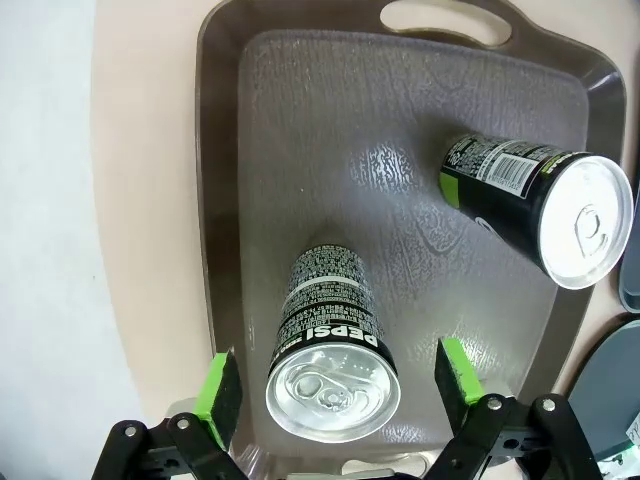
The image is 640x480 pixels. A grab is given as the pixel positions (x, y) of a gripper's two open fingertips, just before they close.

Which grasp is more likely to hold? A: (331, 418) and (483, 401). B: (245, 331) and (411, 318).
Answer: B

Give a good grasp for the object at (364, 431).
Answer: [[248, 356], [414, 350]]

